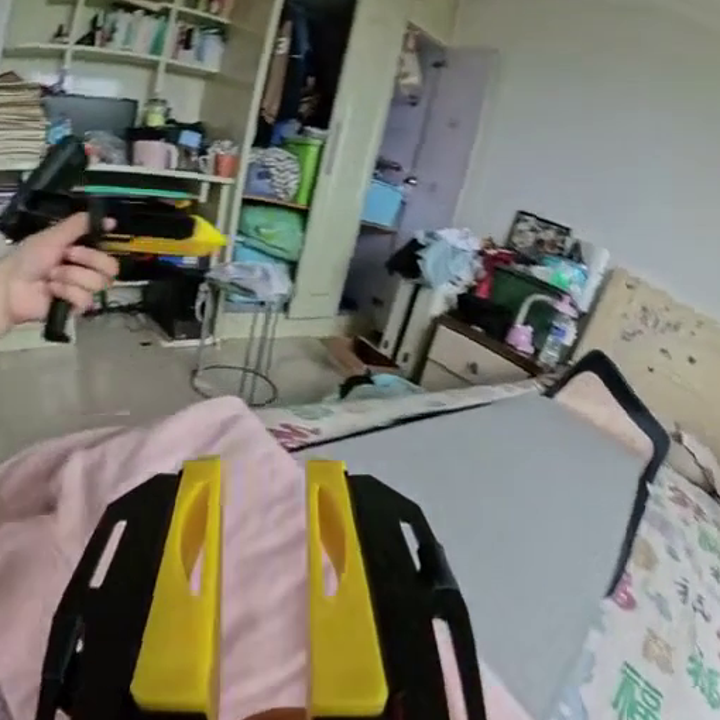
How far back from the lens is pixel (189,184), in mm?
The camera is 1949 mm from pixel (189,184).
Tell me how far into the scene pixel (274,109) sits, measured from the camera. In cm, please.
I'd say 195.0 cm.
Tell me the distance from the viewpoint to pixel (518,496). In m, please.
About 0.649 m.
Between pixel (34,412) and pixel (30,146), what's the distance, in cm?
Best guess: 118.6 cm.
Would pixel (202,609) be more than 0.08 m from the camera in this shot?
No.
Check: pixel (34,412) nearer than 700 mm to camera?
No.
